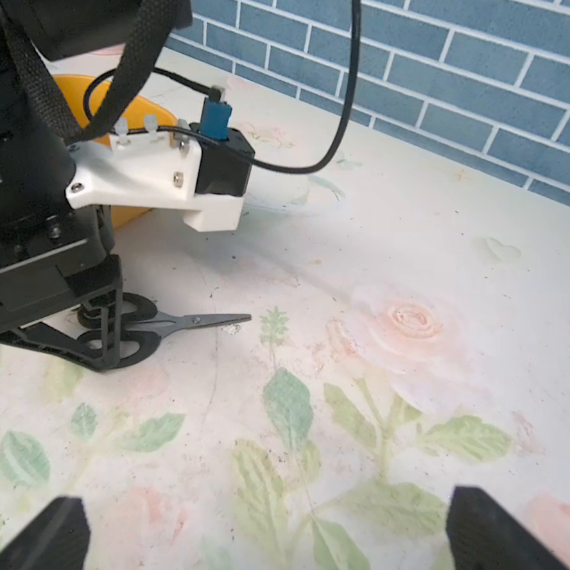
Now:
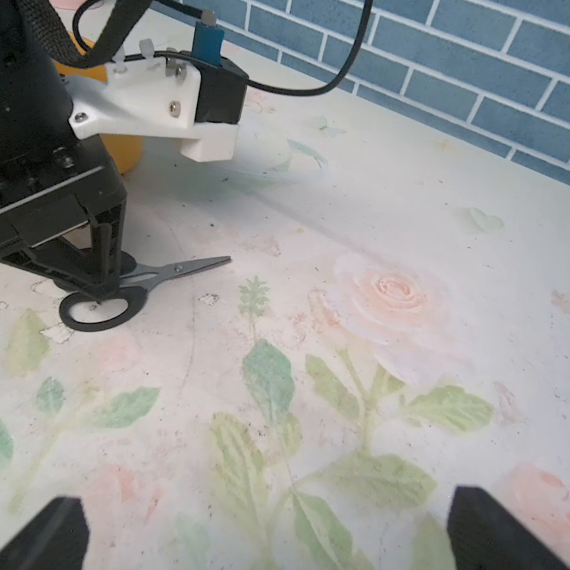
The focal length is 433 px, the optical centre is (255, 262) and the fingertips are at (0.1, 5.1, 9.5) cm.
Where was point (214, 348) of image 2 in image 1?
[236, 376]
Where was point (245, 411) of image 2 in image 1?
[266, 438]
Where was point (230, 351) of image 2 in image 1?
[251, 379]
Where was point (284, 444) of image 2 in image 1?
[303, 471]
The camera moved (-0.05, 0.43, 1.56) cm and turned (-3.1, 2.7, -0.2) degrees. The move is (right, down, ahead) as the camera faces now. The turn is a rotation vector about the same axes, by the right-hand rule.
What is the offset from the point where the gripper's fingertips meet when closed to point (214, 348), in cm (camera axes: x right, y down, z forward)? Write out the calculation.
In image 1: (236, 376)
Lens distortion: small
Corrected for the turn = (236, 376) rotated by (3.1, -2.7, 0.2) degrees = (216, 351)
Parallax in y = 351 - 348 = 3 px, too small to triangulate
Estimated depth ≈ 27.0 cm
Right of the camera ≈ -2.5 cm
Down from the camera ≈ 5.0 cm
Offset = (right, down, depth) - fingertips = (-2.5, 5.0, 27.0) - (0.1, 5.1, 9.5) = (-2.6, -0.1, 17.5) cm
Between the fingers? no
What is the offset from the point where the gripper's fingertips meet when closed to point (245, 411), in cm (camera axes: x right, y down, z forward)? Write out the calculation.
In image 1: (266, 438)
Lens distortion: small
Corrected for the turn = (266, 438) rotated by (3.1, -2.7, 0.2) degrees = (245, 411)
Parallax in x = 245 - 245 = 0 px, too small to triangulate
Estimated depth ≈ 24.4 cm
Right of the camera ≈ -0.6 cm
Down from the camera ≈ 7.9 cm
Offset = (right, down, depth) - fingertips = (-0.6, 7.9, 24.4) - (0.1, 5.1, 9.5) = (-0.7, 2.8, 14.9) cm
Between the fingers? no
